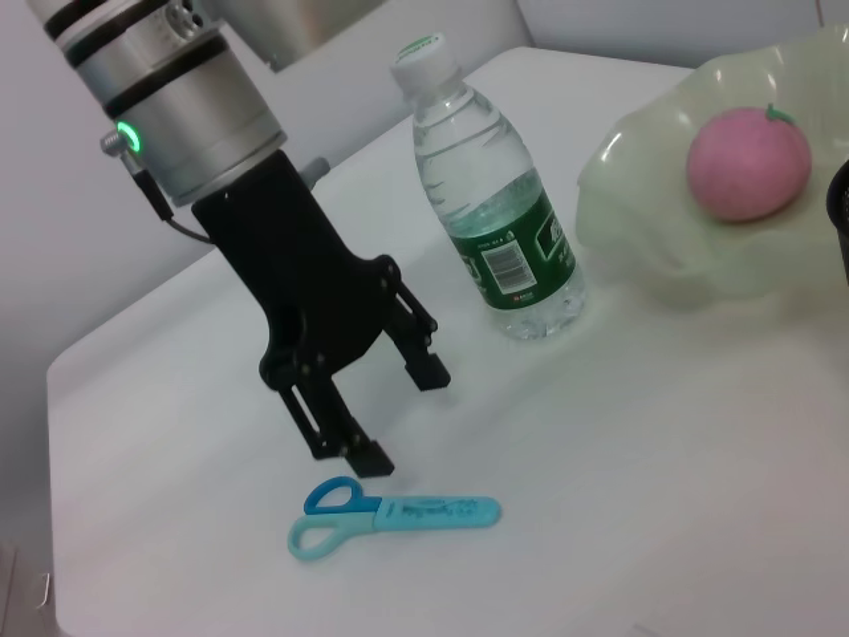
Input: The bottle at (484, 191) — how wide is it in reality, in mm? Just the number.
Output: 58
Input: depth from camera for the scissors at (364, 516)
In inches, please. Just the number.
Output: 16.4
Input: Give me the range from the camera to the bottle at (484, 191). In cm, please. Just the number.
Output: 41.8
